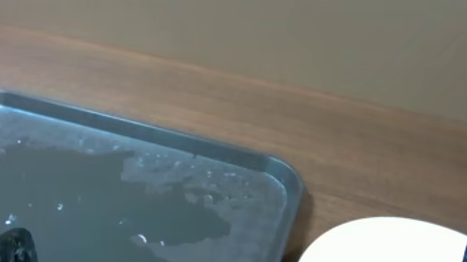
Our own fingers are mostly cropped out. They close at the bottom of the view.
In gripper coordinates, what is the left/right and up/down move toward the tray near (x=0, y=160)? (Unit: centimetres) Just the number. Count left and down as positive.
24.1, 16.7
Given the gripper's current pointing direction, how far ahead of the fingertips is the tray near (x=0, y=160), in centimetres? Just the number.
28.2
